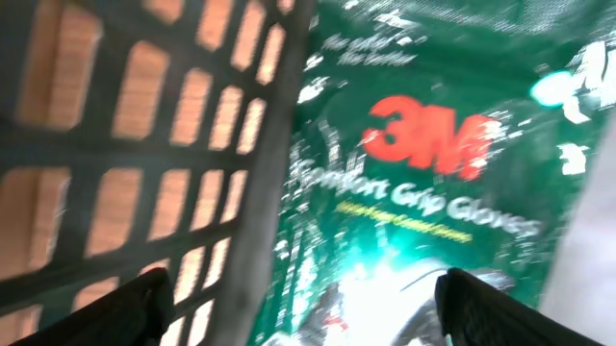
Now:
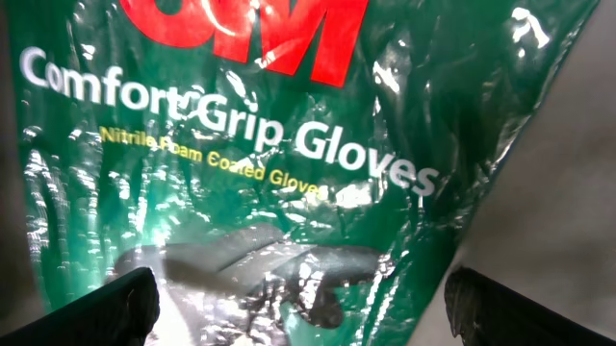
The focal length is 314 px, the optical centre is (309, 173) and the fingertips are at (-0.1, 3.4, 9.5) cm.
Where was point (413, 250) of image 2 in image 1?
[528, 268]
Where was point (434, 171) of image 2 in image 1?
[537, 221]
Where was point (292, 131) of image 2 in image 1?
[449, 202]
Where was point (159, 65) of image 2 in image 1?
[378, 173]
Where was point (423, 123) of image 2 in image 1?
[520, 196]
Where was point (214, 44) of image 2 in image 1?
[410, 158]
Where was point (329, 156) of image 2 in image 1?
[472, 215]
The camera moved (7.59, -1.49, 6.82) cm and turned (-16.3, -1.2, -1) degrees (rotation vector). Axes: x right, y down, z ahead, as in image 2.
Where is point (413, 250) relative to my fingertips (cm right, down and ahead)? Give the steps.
Match in image 1: (528, 268)
Lens distortion: small
Corrected for the turn = (528, 268) rotated by (16.3, 1.2, 1) degrees = (527, 180)
Shift in x = 527 - 413 = 114 px
Pixels from centre = 527 - 309 = 218 px
Depth = (focal length * move right - pixels from centre * move ahead) / shift = (314 * 7.59 - 218 * 6.82) / 114 = (2383.26 - 1486.76) / 114 = 896.5 / 114 = 7.9 cm
Right of the camera = (x - centre x) * depth / focal length = (413 - 309) * 7.9 / 314 = 2.6 cm
Down from the camera = (y - centre y) * depth / focal length = (250 - 173) * 7.9 / 314 = 1.9 cm
Offset = (right, down, depth) - fingertips = (2.6, 1.9, 7.9) - (-0.1, 3.4, 9.5) = (2.7, -1.5, -1.6) cm
Would the fingertips close on that exact spot? no
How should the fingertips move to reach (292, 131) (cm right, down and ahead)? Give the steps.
Match in image 1: (449, 202)
Lens distortion: small
Corrected for the turn = (449, 202) rotated by (16.3, 1.2, 1) degrees = (459, 114)
Shift in x = 459 - 292 = 167 px
Pixels from centre = 459 - 309 = 150 px
Depth = (focal length * move right - pixels from centre * move ahead) / shift = (314 * 7.59 - 150 * 6.82) / 167 = (2383.26 - 1023) / 167 = 1360.26 / 167 = 8.1 cm
Right of the camera = (x - centre x) * depth / focal length = (292 - 309) * 8.1 / 314 = -0.4 cm
Down from the camera = (y - centre y) * depth / focal length = (131 - 173) * 8.1 / 314 = -1.1 cm
Offset = (right, down, depth) - fingertips = (-0.4, -1.1, 8.1) - (-0.1, 3.4, 9.5) = (-0.3, -4.5, -1.4) cm
Would the fingertips close on that exact spot? no
